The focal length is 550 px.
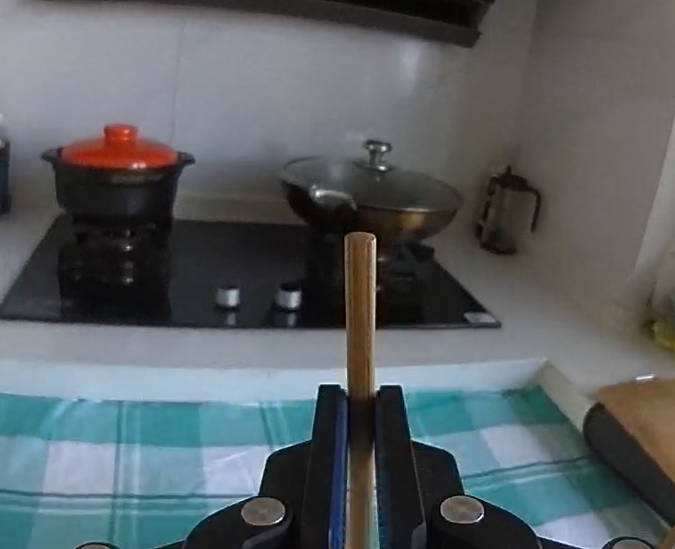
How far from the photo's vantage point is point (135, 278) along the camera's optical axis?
80.2 cm

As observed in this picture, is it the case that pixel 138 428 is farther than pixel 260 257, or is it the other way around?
pixel 260 257

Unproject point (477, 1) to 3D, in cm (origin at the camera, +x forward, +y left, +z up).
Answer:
(97.3, -27.5, 54.1)

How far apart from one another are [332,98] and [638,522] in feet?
3.15

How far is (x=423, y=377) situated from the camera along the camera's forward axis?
2.378 feet

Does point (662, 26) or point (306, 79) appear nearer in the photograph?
point (662, 26)

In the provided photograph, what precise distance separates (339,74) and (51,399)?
84.1cm

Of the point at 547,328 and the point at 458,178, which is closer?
the point at 547,328

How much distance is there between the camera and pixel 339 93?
1.12 m

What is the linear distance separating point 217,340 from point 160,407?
0.12 m

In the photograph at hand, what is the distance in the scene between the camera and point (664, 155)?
80.0 centimetres

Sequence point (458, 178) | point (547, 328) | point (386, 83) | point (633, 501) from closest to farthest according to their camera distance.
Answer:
point (633, 501)
point (547, 328)
point (386, 83)
point (458, 178)

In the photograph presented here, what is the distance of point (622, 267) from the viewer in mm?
899

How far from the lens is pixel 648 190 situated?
0.84 m

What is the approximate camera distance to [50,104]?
38.07 inches

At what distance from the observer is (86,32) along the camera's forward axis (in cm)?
93.3

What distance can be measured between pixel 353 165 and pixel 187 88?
0.40 metres

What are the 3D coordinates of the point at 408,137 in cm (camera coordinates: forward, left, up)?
(119.2, -15.8, 30.3)

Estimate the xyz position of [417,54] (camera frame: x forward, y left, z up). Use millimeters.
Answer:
(1121, -172, 478)

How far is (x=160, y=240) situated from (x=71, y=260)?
151 millimetres

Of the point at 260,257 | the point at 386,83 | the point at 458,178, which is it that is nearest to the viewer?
the point at 260,257

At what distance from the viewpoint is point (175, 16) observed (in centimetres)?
97.1

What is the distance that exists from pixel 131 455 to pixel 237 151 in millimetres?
726
